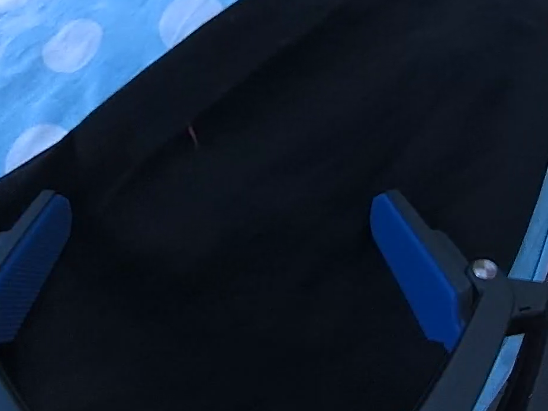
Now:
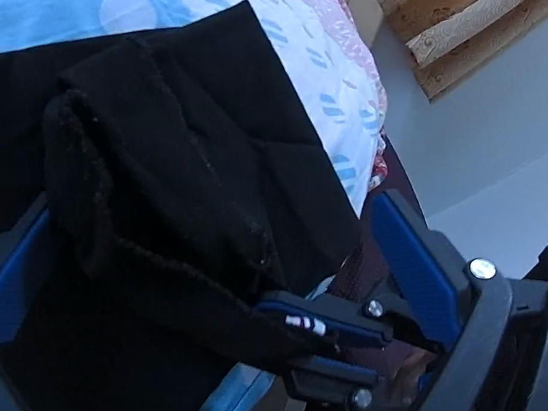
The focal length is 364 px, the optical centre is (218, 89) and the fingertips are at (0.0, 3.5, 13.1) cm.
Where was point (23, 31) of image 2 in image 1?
[88, 101]
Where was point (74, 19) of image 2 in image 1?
[135, 60]
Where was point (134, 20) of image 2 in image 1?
[196, 21]
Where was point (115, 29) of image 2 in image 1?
[177, 43]
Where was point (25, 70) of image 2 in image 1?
[89, 139]
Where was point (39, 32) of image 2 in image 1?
[103, 93]
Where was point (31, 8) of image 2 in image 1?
[88, 77]
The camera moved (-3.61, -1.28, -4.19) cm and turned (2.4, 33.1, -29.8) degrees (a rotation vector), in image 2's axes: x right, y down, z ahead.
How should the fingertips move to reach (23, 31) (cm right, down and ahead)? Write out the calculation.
Same point in image 1: (88, 101)
Lens distortion: large, but it has little effect on this depth
Corrected for the turn = (88, 101) rotated by (-2.4, -33.1, 29.8) degrees = (-229, -49)
Shift in x = -229 - 23 = -252 px
Pixels from centre = -229 - 218 = -447 px
Depth = (focal length * move right - pixels from centre * move ahead) / shift = (364 * (-3.61) - (-447) * (-4.19)) / (-252) = (-1314.04 - 1872.93) / (-252) = -3186.97 / (-252) = 12.6 cm
Right of the camera ~ -7.6 cm
Down from the camera ~ -2.3 cm
Offset = (right, down, depth) - fingertips = (-7.6, -2.3, 12.6) - (0.0, 3.5, 13.1) = (-7.6, -5.8, -0.5) cm
Is that point where the fingertips would close? no
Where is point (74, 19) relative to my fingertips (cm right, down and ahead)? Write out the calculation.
Same point in image 1: (135, 60)
Lens distortion: large, but it has little effect on this depth
Corrected for the turn = (135, 60) rotated by (-2.4, -33.1, 29.8) degrees = (-106, -51)
Shift in x = -106 - 74 = -180 px
Pixels from centre = -106 - 218 = -324 px
Depth = (focal length * move right - pixels from centre * move ahead) / shift = (364 * (-3.61) - (-324) * (-4.19)) / (-180) = (-1314.04 - 1357.56) / (-180) = -2671.6 / (-180) = 14.8 cm
Right of the camera ~ -6.3 cm
Down from the camera ~ -3.1 cm
Offset = (right, down, depth) - fingertips = (-6.3, -3.1, 14.8) - (0.0, 3.5, 13.1) = (-6.3, -6.6, 1.7) cm
Is that point where the fingertips would close? no
